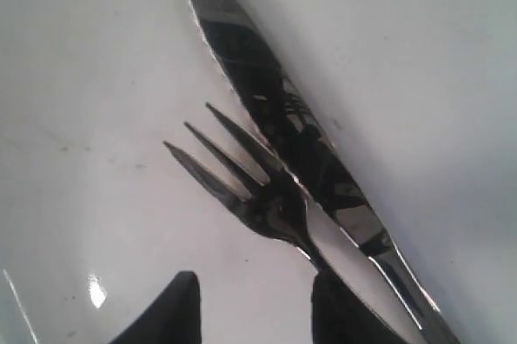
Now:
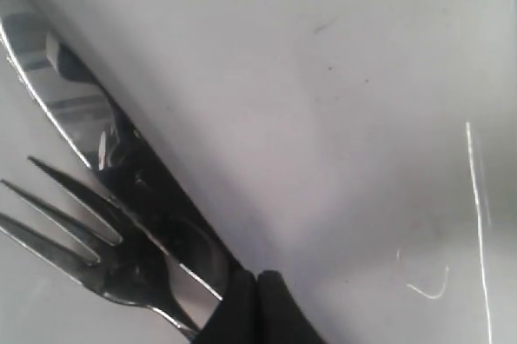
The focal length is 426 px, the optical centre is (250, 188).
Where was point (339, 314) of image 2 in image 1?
[508, 262]
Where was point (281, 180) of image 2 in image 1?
[473, 120]
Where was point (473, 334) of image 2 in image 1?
out of view
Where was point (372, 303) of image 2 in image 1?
out of view
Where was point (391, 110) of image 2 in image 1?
out of view
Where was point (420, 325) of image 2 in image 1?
out of view
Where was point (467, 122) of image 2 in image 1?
out of view
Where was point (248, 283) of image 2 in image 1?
on the gripper
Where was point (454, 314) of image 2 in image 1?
out of view
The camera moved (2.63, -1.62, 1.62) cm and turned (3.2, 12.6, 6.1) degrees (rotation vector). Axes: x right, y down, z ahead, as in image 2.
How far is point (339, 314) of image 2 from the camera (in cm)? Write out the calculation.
Same point in image 1: (508, 262)
Lens distortion: small
With the camera's turn undone = (508, 262) rotated by (-3.2, -12.6, -6.1) degrees = (402, 257)
Parallax in x = 402 − 339 = 63 px
Pixels from centre = 402 − 250 = 152 px
Depth = (focal length × move right − pixels from centre × move ahead) / parallax = (426 × 2.63 − 152 × 1.62) / 63 = (1120.38 − 246.24) / 63 = 874.14 / 63 = 13.9 cm
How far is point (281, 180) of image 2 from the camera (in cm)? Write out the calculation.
Same point in image 1: (473, 120)
Lens distortion: small
With the camera's turn undone = (473, 120) rotated by (-3.2, -12.6, -6.1) degrees = (357, 132)
Parallax in x = 357 − 281 = 76 px
Pixels from centre = 357 − 250 = 107 px
Depth = (focal length × move right − pixels from centre × move ahead) / parallax = (426 × 2.63 − 107 × 1.62) / 76 = (1120.38 − 173.34) / 76 = 947.04 / 76 = 12.5 cm
